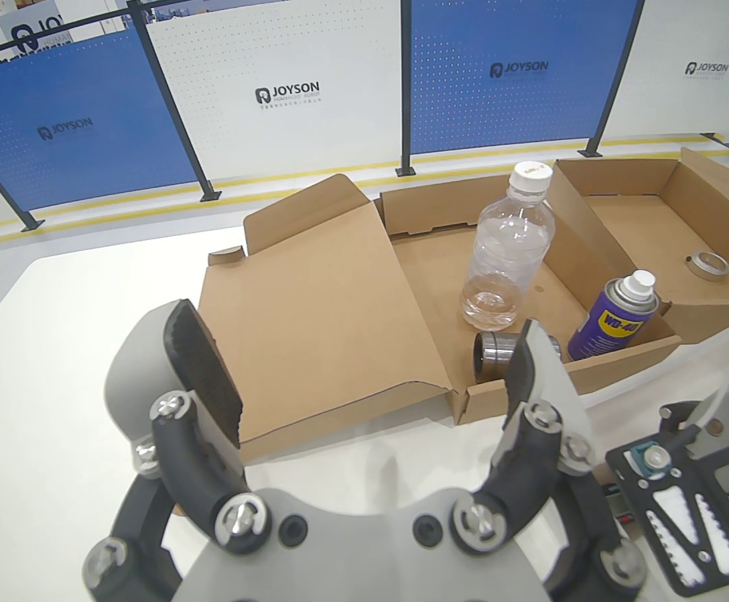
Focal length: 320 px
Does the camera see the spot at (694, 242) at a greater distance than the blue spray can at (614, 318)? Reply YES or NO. YES.
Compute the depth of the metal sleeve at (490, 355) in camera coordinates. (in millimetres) Approximately 297 millimetres.
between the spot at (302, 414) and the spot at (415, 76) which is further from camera The spot at (415, 76).
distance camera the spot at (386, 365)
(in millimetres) Approximately 286 millimetres.
